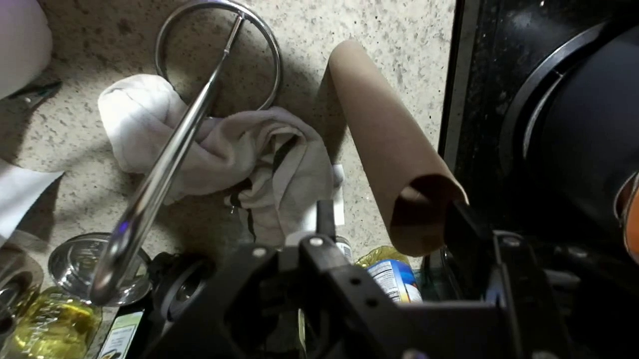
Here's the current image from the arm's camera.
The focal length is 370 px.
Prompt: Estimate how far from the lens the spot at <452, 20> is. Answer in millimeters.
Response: 393 mm or so.

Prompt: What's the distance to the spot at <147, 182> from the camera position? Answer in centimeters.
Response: 16.7 cm, roughly.

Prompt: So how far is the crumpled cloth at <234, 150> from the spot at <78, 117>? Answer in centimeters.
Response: ~18.9 cm

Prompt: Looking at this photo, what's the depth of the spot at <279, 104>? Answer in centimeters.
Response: The depth is 42.5 cm.

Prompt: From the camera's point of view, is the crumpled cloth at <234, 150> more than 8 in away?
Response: yes

